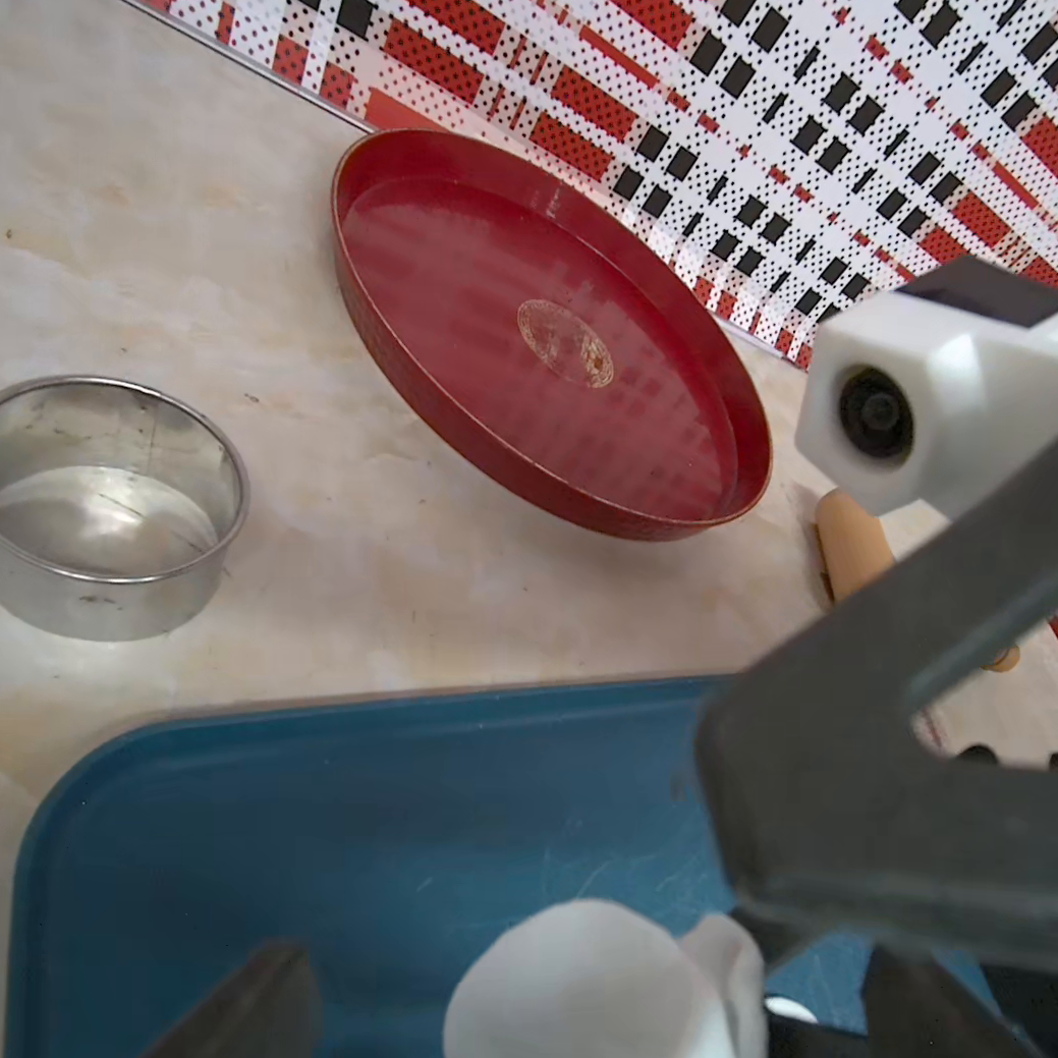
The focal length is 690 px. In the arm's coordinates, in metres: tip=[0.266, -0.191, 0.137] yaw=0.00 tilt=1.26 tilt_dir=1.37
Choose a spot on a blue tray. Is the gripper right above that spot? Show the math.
Blue tray: at (372, 831)
Going straight down, the gripper lands at: (562, 989)
Gap right in the image ≈ -0.003 m
Gap up in the image ≈ 0.064 m
Image right, in the arm's axes = (cos(yaw), sin(yaw)) = (cos(0.00), sin(0.00)) = (1.000, 0.000)
Image up, in the arm's axes = (-sin(yaw), cos(yaw)) = (0.000, 1.000)
Move = gap right × image right + gap up × image up = -0.003 × (1.000, 0.000) + 0.064 × (0.000, 1.000) = (-0.003, 0.064) m
New position = tip + move = (0.266, -0.191) + (-0.003, 0.064) = (0.263, -0.127) m
Distance to move = √((-0.003)² + 0.064²) = 0.064 m
Lined up (within 0.02 m)? 0.064 ≥ 0.02, so no
